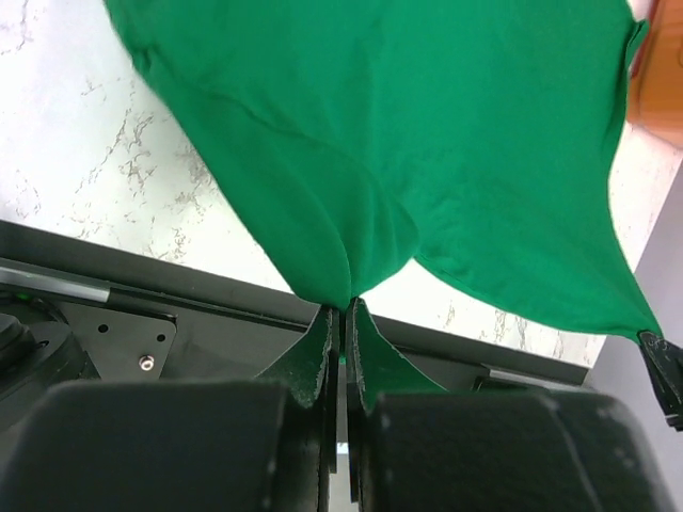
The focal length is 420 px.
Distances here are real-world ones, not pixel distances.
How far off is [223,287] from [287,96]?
16.0cm

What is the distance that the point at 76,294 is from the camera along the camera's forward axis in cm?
28.4

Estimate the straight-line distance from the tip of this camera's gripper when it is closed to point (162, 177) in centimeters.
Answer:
21.0

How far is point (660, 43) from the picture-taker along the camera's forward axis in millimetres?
546

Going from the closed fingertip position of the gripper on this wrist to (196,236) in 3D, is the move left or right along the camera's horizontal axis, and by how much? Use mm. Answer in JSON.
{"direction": "left", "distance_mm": 114}

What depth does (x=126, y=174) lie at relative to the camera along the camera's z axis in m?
0.284

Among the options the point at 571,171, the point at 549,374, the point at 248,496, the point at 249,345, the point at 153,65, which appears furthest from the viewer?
the point at 549,374

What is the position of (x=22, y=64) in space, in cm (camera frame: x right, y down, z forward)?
(-18.9, -11.2, 24.0)

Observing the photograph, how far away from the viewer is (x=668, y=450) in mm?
706

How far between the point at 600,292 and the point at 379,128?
36.4 centimetres

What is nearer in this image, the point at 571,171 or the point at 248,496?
the point at 248,496

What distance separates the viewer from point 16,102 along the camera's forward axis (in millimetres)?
243

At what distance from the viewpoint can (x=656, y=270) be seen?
77.1cm

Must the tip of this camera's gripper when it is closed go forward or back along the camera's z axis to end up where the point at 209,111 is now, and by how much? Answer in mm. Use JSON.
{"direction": "forward", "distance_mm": 141}

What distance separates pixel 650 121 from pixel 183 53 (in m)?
0.620

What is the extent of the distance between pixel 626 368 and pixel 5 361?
0.918 m

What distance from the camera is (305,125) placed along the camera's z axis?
32.6cm

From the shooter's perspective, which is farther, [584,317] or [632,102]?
[632,102]

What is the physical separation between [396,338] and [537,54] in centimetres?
35.4

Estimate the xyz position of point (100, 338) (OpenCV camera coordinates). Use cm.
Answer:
(-17.4, 5.7, 29.2)

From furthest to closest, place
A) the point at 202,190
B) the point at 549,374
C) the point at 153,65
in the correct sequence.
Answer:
the point at 549,374 > the point at 202,190 > the point at 153,65

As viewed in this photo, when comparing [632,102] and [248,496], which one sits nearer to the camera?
[248,496]

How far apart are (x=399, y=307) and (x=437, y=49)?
0.259 metres

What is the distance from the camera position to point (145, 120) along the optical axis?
281 mm

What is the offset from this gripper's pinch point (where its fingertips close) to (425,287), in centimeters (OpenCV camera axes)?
(8.9, 1.5, 32.0)

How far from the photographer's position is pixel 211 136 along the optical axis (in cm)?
29.0

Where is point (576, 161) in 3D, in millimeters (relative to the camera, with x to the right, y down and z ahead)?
(293, -123, 530)
